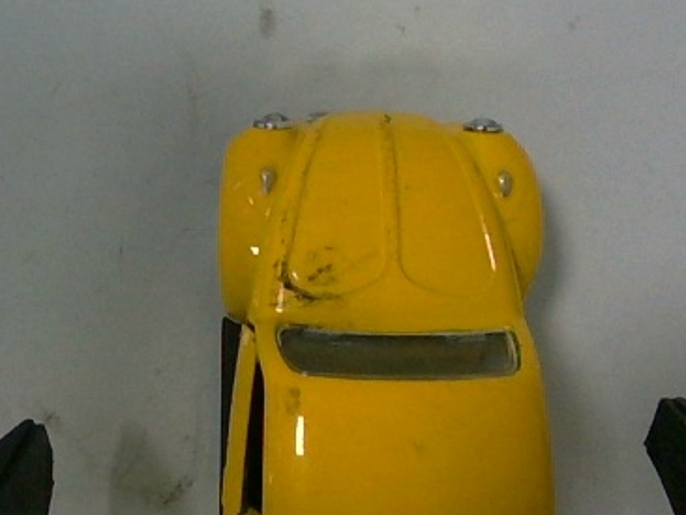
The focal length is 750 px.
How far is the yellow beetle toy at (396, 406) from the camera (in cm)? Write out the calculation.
Physical size ~ 4.0 cm
Endpoints: (223, 406), (544, 406)
Size in pixels = 544 - 223 = 321 px
Depth = focal length * physical size / size in pixels = 750 * 4.0 / 321 = 9.3 cm
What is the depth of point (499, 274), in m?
0.098
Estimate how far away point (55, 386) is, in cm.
12.7
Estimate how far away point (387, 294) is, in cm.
9.5
